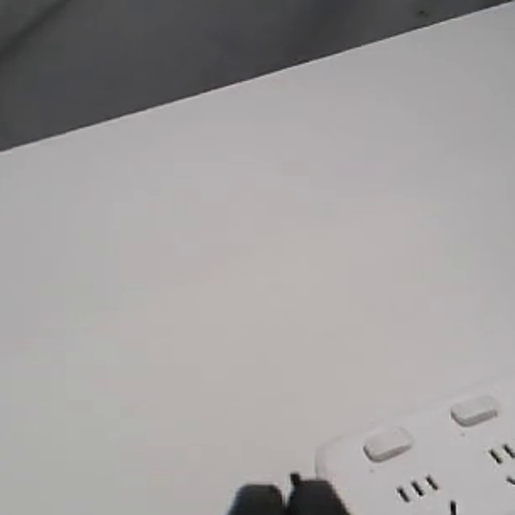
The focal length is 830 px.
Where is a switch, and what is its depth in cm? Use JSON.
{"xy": [389, 443], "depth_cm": 33.4}
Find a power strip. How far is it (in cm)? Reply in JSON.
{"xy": [460, 485], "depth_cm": 31.8}
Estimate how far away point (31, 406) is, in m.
0.42
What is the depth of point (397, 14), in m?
1.12
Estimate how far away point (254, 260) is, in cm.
49.2
